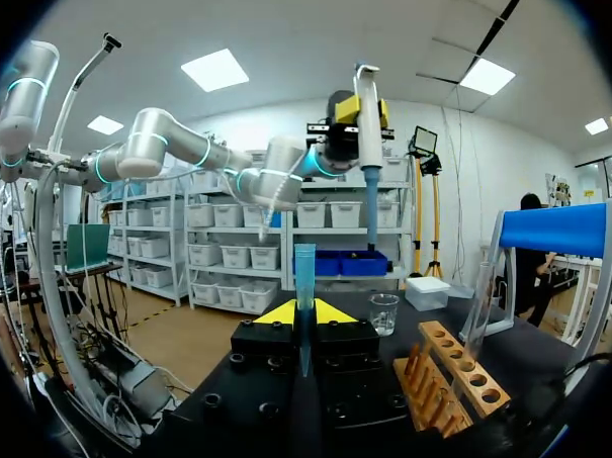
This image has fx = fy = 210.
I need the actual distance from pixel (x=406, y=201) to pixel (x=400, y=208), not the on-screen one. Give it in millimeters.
101 mm
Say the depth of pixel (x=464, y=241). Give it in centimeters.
216.7 cm
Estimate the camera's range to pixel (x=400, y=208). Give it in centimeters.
209.0 cm
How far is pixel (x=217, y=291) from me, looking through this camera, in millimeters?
2088 mm
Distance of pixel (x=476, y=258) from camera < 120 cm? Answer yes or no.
no
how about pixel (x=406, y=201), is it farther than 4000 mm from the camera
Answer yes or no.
no
